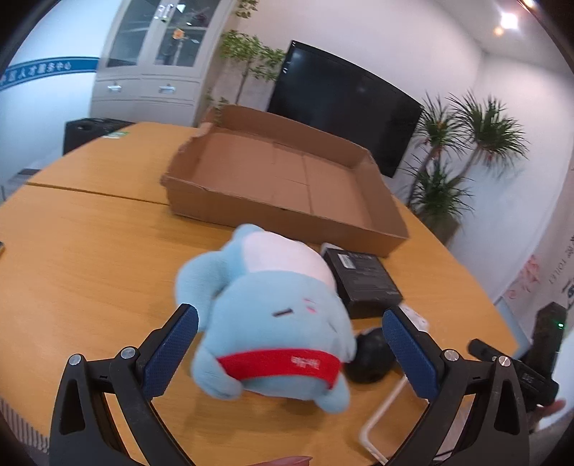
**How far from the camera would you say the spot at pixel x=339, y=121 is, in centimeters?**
142.3

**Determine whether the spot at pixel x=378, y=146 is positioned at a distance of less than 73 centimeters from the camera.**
no

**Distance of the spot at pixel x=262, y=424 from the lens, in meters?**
0.146

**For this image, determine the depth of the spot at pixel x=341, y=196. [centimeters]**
51.5

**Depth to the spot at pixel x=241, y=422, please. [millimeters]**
142

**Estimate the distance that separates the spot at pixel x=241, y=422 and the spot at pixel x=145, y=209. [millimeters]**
360

